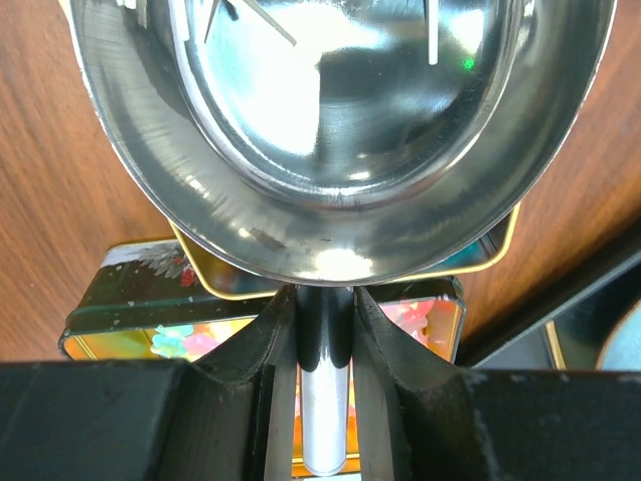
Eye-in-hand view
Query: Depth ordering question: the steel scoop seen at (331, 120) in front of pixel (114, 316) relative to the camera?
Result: Yep.
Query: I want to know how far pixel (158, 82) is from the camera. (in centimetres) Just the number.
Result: 11
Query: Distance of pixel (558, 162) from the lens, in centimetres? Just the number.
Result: 18
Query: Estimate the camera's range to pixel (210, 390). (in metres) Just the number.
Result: 0.04
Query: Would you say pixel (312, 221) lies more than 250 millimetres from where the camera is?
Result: Nope.
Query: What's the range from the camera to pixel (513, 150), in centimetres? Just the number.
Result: 12
